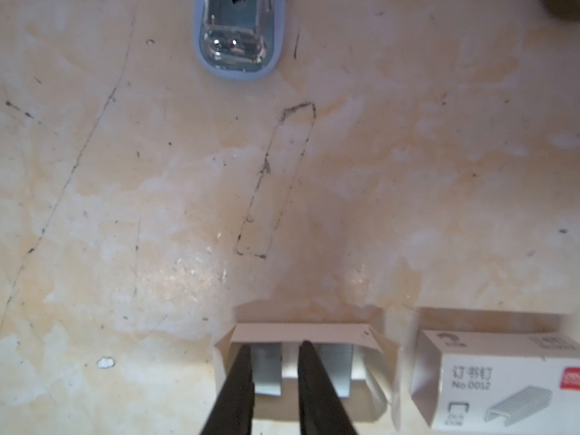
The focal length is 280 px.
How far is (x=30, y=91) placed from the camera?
0.300 feet

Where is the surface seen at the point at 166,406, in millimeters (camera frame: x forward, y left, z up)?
(122, 54, -77)

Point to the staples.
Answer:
[333, 366]

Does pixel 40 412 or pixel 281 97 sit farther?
pixel 40 412

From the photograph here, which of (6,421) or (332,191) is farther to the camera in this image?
(6,421)

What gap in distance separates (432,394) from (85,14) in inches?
6.81

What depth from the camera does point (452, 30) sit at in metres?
0.091

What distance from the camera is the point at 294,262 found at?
0.108 meters

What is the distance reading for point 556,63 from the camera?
9.4 cm

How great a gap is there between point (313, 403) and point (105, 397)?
0.345ft

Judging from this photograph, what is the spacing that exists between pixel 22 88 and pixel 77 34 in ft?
0.090

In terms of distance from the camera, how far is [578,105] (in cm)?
9.7

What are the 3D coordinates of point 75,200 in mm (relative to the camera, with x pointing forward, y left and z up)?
(101, 82, 6)

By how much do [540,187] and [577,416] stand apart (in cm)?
7.7

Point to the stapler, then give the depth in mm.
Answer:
(236,19), 81 mm

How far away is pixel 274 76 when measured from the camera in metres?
0.093

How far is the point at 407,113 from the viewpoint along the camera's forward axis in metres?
0.096

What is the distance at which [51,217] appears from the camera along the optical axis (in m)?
0.102
